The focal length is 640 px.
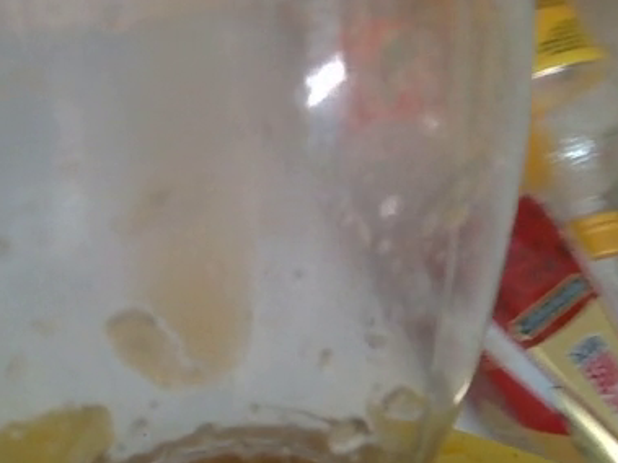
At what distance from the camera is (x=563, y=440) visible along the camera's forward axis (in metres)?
0.246

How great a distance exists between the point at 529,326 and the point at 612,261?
0.086 metres

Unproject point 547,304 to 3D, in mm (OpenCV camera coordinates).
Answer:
(87, 27, 249)

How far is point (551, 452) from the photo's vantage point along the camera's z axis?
0.821ft

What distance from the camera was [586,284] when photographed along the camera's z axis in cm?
25.5

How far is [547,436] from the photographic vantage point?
0.815ft

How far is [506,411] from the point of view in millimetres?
257

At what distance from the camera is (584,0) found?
1.161ft

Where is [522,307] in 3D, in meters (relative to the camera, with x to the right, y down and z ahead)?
(0.078, 0.028, 0.247)

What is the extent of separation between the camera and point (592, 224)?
28.8cm

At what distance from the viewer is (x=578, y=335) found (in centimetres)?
24.8

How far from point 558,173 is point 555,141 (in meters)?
0.014

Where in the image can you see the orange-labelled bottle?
[150, 229]
